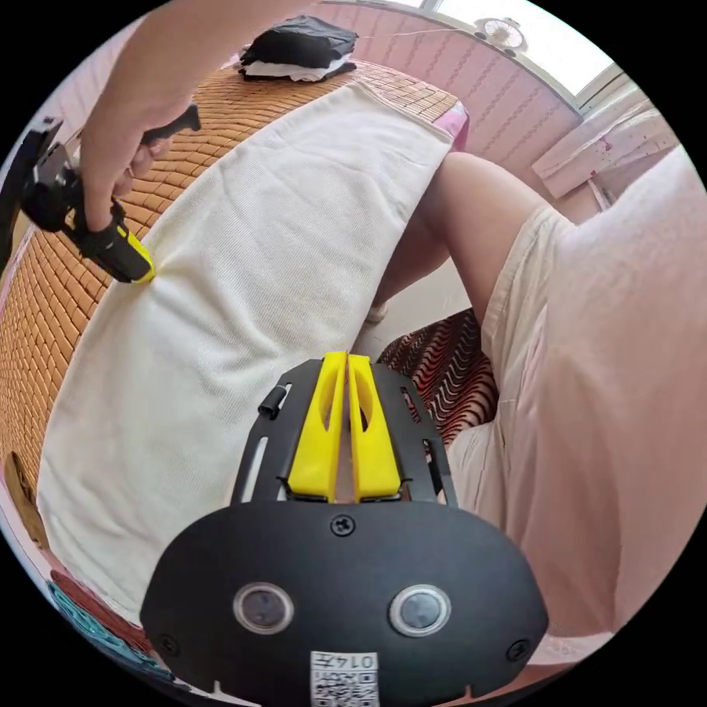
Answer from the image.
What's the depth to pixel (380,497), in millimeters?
Around 60 mm.
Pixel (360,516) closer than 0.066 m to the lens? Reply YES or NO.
YES
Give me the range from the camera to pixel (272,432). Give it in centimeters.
I'd estimate 7.4 cm.
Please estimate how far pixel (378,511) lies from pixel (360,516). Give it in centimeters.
About 0.5 cm apart.
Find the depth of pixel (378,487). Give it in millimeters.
Somewhere near 61 mm.
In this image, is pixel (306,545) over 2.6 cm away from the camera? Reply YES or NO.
YES
